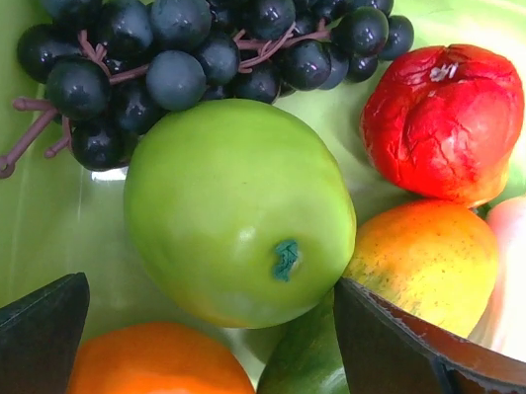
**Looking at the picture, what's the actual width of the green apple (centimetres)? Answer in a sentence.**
I'd put it at 6.9 centimetres.

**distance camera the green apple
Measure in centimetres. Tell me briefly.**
Depth: 12.2 centimetres.

